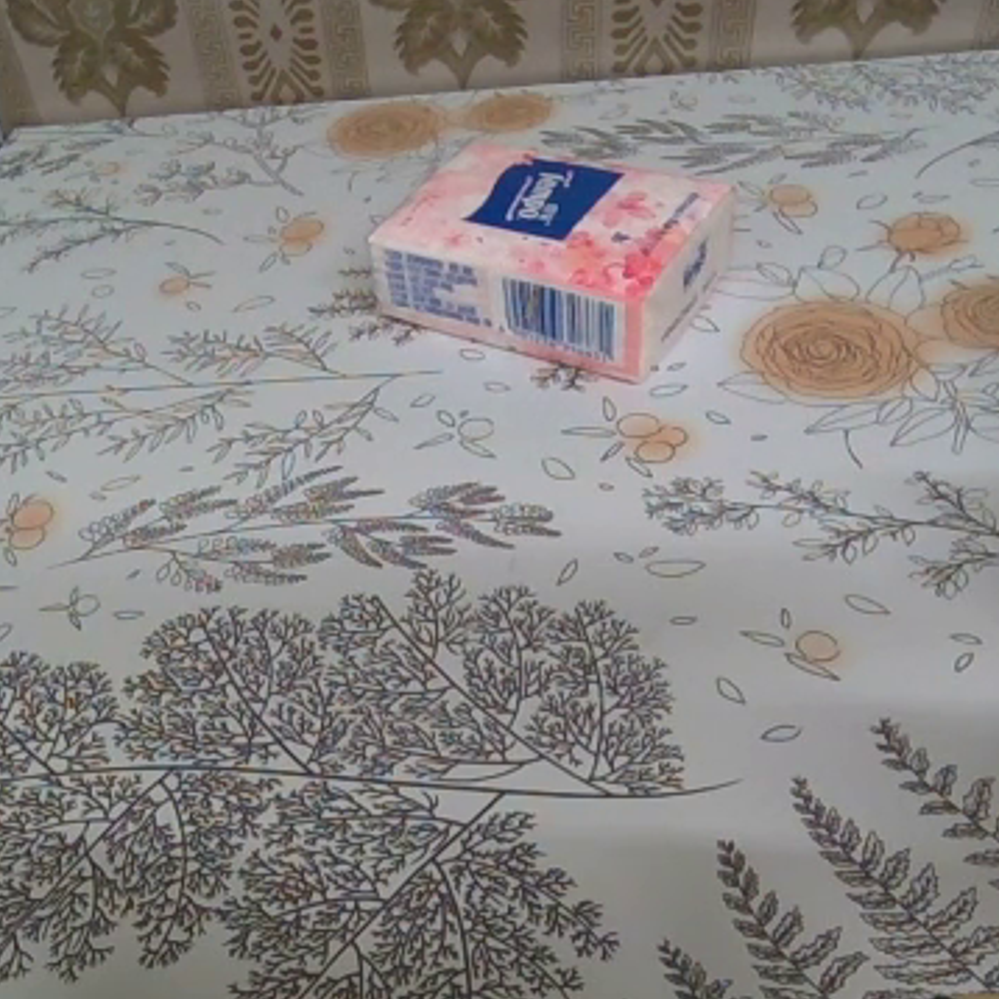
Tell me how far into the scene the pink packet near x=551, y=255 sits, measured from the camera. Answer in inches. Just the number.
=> 9.8
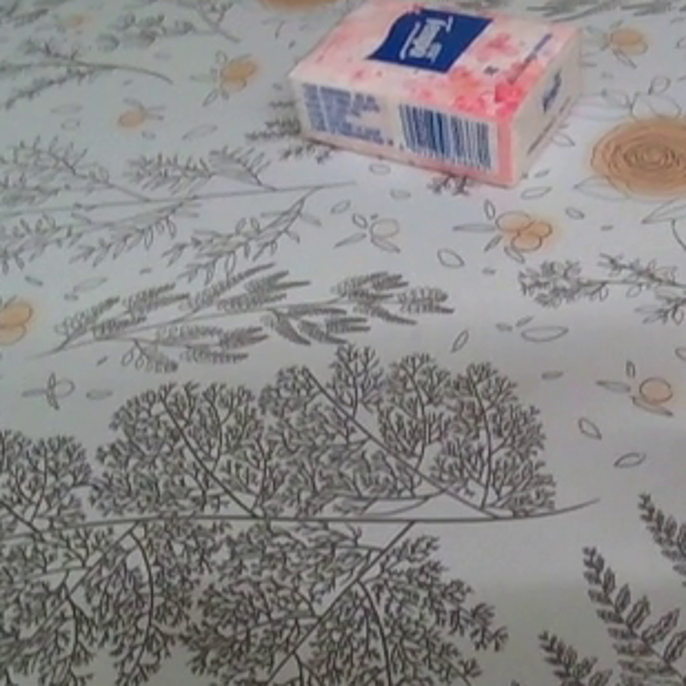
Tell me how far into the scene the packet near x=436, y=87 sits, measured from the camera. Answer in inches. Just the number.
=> 9.6
